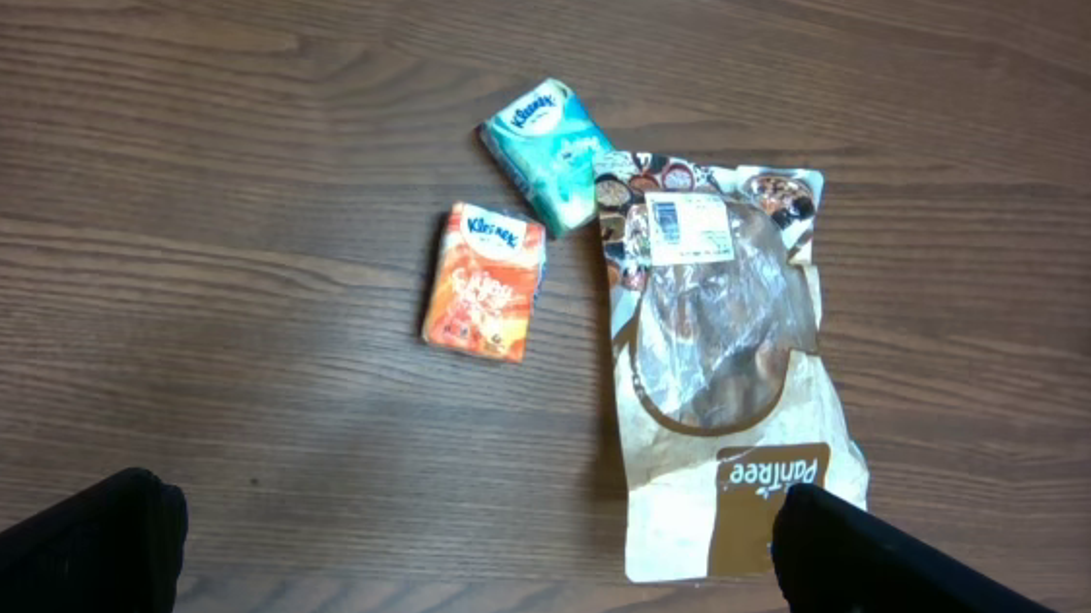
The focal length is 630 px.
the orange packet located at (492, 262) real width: 5.3 centimetres
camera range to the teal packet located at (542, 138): 33.8 centimetres
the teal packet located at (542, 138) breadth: 5.4 centimetres
